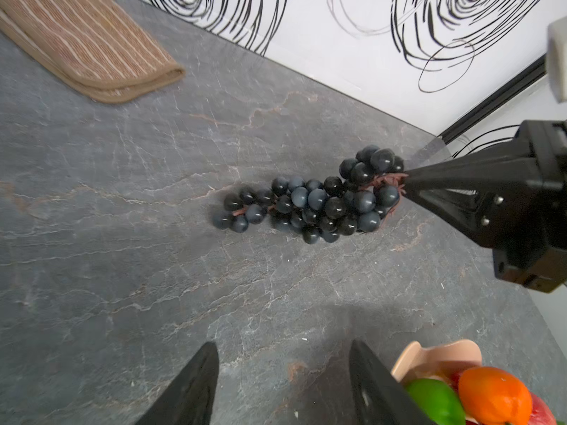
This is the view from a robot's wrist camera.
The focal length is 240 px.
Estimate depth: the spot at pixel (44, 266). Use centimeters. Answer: approximately 15.9cm
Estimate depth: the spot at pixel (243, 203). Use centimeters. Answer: approximately 23.9cm
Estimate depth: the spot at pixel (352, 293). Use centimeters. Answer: approximately 27.6cm
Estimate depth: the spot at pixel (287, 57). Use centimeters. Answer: approximately 47.0cm
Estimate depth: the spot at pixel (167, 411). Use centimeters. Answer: approximately 6.0cm
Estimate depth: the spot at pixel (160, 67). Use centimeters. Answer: approximately 27.1cm
